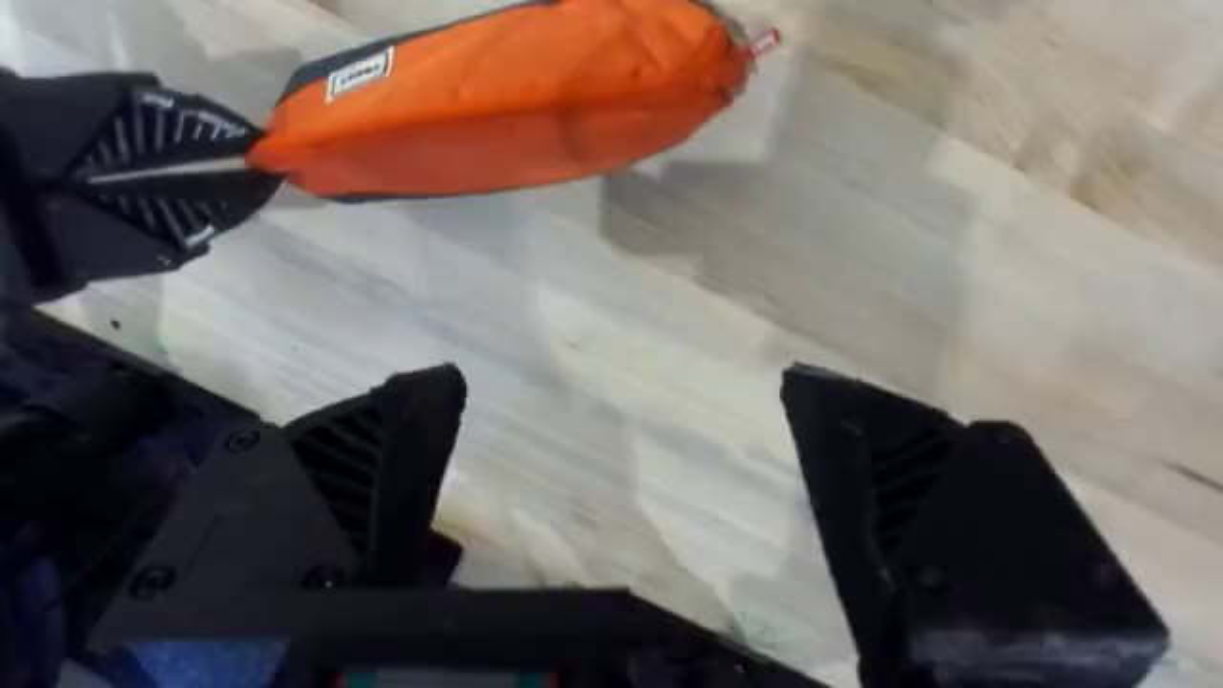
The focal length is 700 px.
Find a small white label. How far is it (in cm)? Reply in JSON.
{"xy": [367, 69], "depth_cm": 32.5}
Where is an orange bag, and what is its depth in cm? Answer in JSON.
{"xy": [528, 96], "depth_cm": 29.6}
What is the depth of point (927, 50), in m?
0.34
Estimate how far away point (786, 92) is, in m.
0.36
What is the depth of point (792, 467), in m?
0.46
